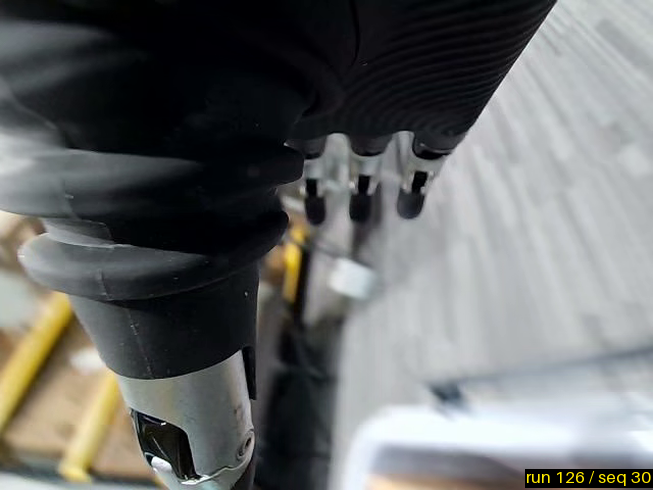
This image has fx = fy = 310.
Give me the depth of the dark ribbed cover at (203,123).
Approx. 5 centimeters
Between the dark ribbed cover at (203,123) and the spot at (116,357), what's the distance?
Approx. 6 centimeters
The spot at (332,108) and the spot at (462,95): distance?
Approx. 4 centimeters
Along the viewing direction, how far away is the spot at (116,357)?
Approx. 7 centimeters
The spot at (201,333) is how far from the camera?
Approx. 7 centimeters
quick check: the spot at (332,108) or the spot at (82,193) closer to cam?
The spot at (82,193)
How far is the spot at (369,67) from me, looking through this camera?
Approx. 7 centimeters
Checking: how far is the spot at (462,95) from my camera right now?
Approx. 9 centimeters
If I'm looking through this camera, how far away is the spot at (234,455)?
Approx. 10 centimeters
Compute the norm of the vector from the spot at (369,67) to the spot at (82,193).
Approx. 7 centimeters
